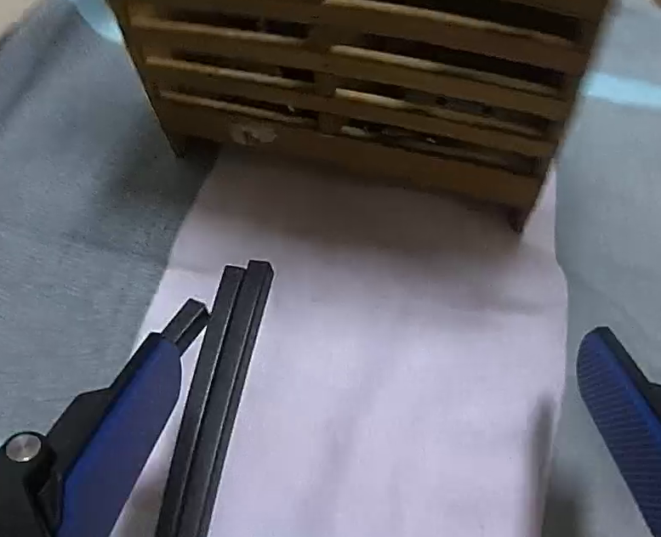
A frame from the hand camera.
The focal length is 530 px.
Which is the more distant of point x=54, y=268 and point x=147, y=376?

point x=54, y=268

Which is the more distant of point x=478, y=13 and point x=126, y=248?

point x=126, y=248

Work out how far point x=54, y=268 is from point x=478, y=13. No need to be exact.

17 cm

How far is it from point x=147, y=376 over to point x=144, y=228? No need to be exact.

9 cm

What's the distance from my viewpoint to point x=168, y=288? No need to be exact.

17 cm

